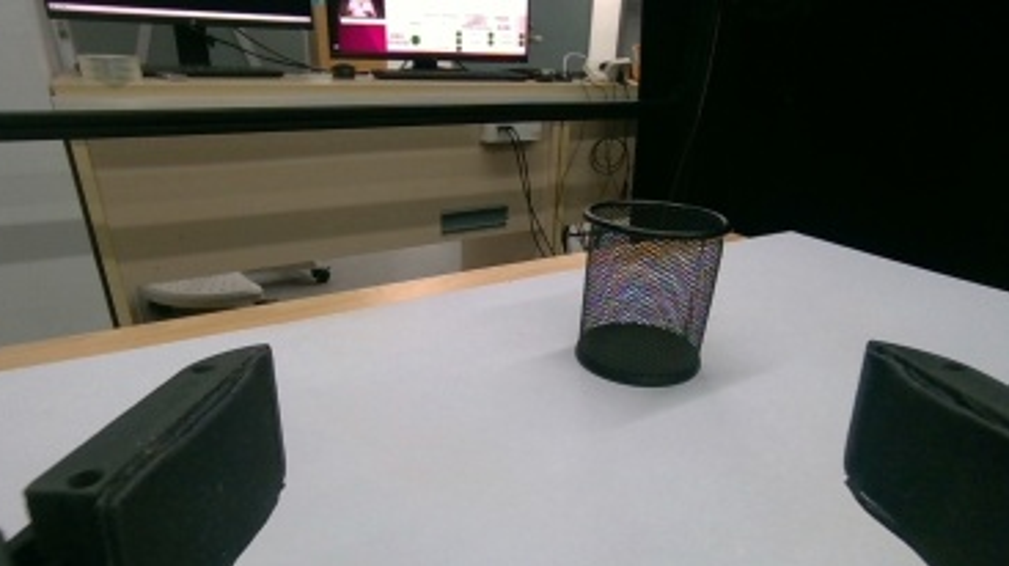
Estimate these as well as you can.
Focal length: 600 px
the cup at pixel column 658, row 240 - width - 76 mm
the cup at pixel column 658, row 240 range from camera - 331 mm
